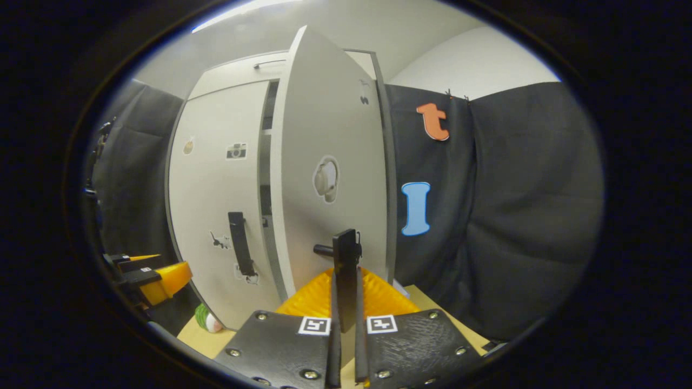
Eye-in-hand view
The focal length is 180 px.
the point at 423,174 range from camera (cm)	80.6
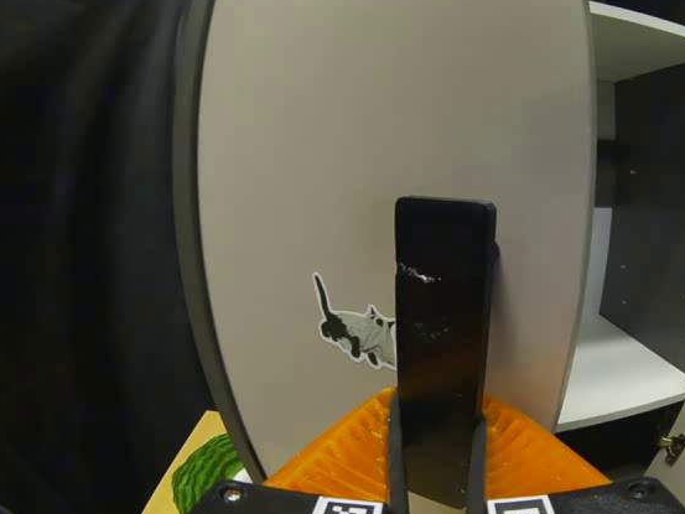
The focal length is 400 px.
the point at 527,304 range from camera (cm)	11.3
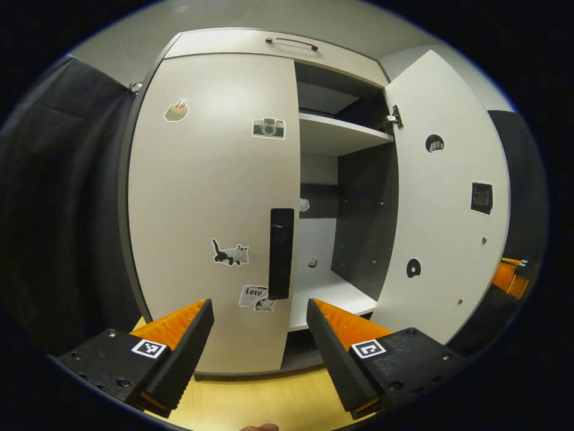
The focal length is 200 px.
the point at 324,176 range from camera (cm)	61.2
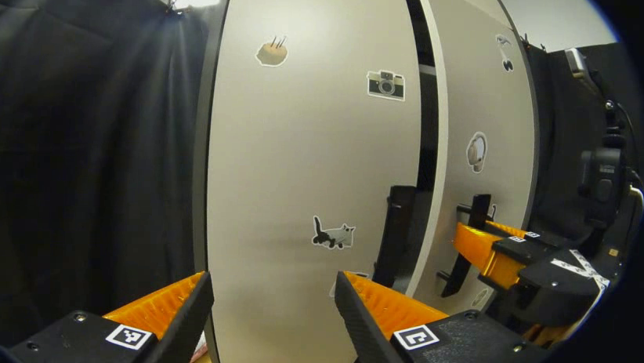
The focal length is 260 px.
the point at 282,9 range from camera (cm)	24.6
